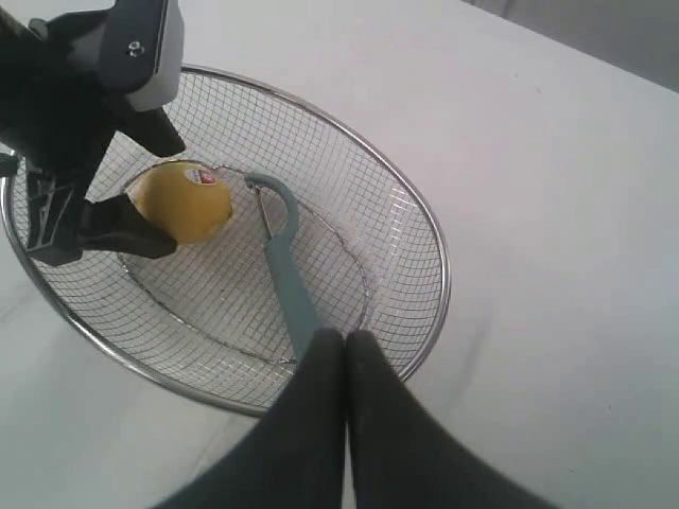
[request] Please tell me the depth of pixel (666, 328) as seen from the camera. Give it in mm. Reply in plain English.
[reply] From the viewpoint of this photo, pixel (666, 328) is 408mm away.
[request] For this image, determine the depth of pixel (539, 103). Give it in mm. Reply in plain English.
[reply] Seen from the camera, pixel (539, 103) lies at a depth of 504mm.
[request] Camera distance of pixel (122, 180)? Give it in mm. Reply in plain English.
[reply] The camera depth at pixel (122, 180) is 411mm.
